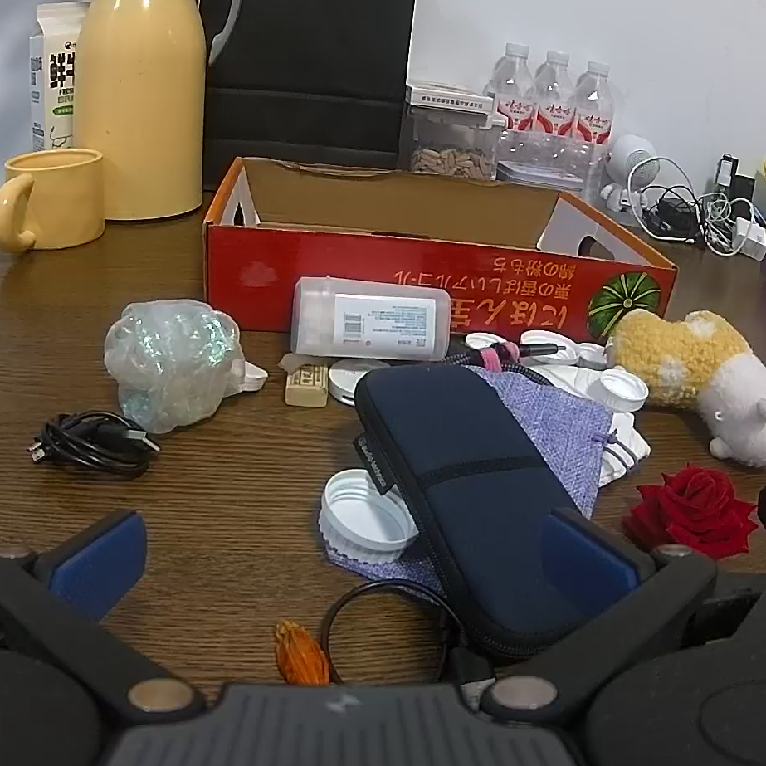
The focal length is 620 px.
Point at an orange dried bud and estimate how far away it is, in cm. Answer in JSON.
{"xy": [300, 655], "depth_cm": 18.2}
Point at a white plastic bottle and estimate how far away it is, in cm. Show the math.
Location: (370, 329)
Edge pixels: (291, 317), (450, 321)
Apparent size = sqrt((450 - 291)**2 + (321 - 317)**2) = 159 px
Actual size ~ 8.6 cm
Depth = focal length * actual size / apparent size = 620 * 8.6 / 159 = 33.5 cm
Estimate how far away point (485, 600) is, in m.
0.185
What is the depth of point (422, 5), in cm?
73.2
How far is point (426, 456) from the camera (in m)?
0.230
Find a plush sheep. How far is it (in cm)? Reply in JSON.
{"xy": [706, 381], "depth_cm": 33.2}
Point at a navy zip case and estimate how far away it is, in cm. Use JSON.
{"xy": [465, 472], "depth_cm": 22.6}
